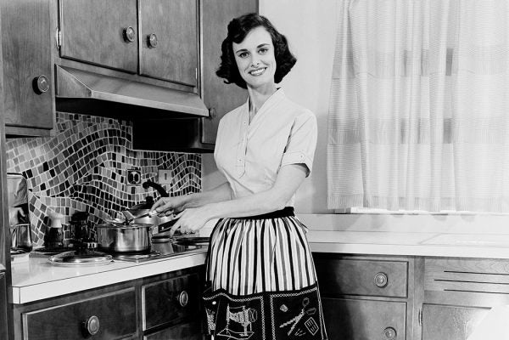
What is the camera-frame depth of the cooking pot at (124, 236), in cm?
209.4
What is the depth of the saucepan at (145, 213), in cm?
242.4
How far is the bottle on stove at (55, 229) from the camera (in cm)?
222.3
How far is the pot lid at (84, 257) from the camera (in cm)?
189.0
